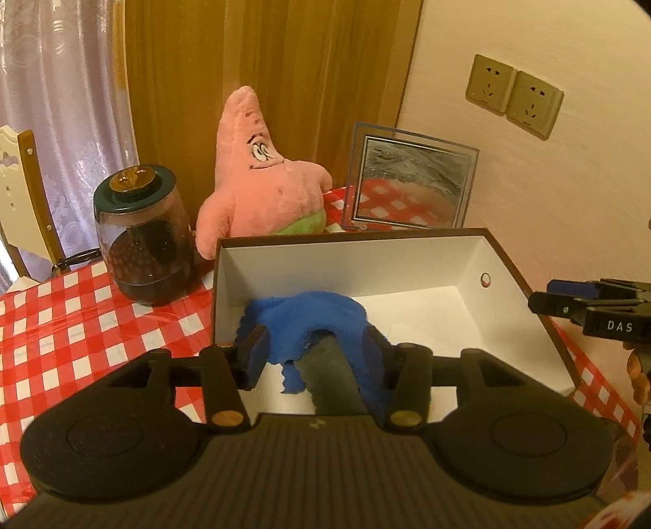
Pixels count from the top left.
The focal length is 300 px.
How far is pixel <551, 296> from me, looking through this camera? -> Roughly 19.2 centimetres.
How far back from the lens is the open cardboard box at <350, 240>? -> Roughly 33.7 centimetres.
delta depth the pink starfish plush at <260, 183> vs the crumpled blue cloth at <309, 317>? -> Roughly 5.4 centimetres.
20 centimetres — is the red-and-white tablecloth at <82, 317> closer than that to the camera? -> No.
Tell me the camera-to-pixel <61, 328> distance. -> Roughly 30.5 centimetres.
